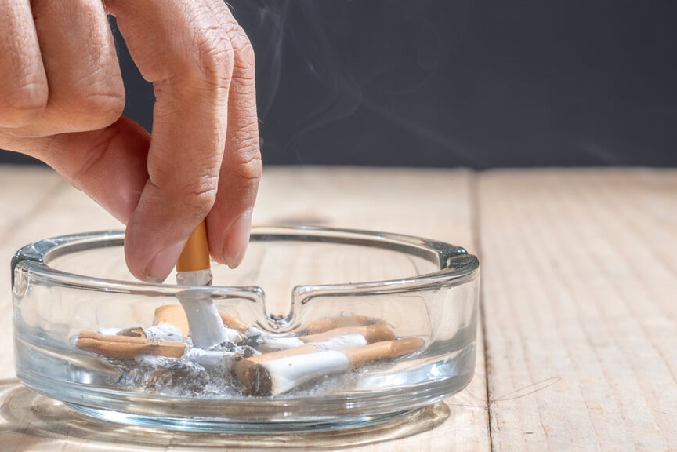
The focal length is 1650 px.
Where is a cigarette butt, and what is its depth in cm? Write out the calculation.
Location: (313, 364)
Endpoints: (237, 378), (423, 344)
Apparent span = √((423 - 237)² + (378 - 344)²) = 189 px
Actual span ≈ 4.6 cm
Distance from the camera = focal length × actual span / apparent span = 1650 × 4.6 / 189 = 40.2 cm
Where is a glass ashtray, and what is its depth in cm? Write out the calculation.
Location: (272, 320)
Endpoints: (16, 337), (476, 328)
Apparent span = √((476 - 16)² + (337 - 328)²) = 460 px
Actual span ≈ 11.6 cm
Distance from the camera = focal length × actual span / apparent span = 1650 × 11.6 / 460 = 41.6 cm
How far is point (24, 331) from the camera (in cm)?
42.7
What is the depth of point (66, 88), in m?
0.39
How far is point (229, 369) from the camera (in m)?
0.41
